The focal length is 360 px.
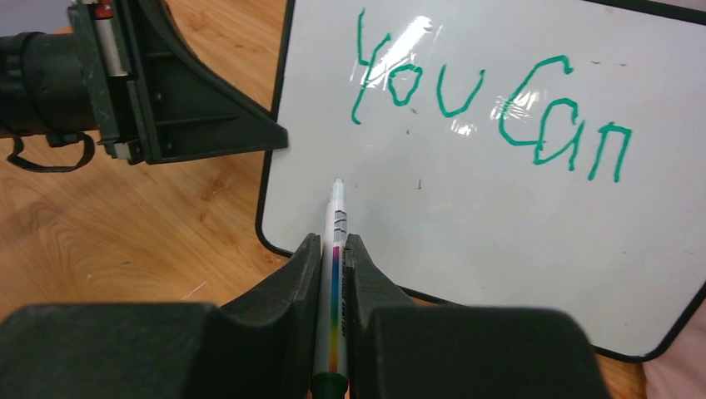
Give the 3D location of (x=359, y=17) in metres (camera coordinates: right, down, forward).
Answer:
(0.005, -0.105, 0.208)

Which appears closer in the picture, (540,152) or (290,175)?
(540,152)

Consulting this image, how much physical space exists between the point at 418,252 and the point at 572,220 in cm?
10.0

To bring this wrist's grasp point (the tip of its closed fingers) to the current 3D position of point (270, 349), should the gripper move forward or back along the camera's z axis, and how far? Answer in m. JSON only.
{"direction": "back", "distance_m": 0.096}

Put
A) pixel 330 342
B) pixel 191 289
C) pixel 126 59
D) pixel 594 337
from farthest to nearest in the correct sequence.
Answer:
pixel 191 289 > pixel 594 337 > pixel 126 59 > pixel 330 342

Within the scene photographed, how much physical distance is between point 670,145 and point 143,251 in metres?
0.372

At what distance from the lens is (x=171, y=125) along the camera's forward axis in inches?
8.51

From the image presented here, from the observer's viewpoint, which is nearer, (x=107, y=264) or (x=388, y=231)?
(x=388, y=231)

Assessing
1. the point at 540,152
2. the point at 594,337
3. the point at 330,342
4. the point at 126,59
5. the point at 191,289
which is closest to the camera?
the point at 330,342

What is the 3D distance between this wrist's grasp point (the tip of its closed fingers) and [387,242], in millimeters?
114

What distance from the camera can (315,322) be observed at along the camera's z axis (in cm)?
10.4

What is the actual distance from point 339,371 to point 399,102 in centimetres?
17.4

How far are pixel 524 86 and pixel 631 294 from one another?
154 mm

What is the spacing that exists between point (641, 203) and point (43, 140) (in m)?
0.497

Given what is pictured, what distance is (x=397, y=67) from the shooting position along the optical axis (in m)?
0.215

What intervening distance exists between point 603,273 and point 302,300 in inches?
9.11

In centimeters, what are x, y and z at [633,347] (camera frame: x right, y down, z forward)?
(19.4, 10.3, 24.2)

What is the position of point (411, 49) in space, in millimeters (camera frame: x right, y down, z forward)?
(36, -86, 208)

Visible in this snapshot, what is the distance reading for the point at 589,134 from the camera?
20.6 centimetres

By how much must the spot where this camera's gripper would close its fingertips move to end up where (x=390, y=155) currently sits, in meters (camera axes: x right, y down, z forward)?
(0.033, -0.048, 0.089)

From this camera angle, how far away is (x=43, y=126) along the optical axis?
20.8 cm

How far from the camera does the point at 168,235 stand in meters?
0.304

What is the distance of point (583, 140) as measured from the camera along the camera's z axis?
0.682 feet

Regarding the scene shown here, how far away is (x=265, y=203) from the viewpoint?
26.4cm

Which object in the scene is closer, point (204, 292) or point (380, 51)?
point (380, 51)

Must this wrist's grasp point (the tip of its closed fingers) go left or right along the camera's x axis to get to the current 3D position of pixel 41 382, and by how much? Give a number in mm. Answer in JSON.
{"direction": "left", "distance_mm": 20}

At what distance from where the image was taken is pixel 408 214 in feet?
0.818
